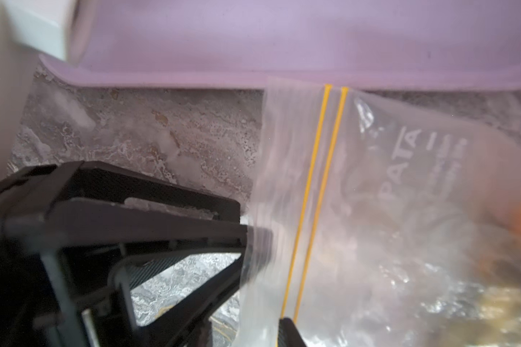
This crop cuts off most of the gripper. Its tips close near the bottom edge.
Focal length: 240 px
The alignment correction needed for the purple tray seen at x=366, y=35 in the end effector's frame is 57 millimeters to the right and 99 millimeters up.
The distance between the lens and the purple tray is 114 millimeters.
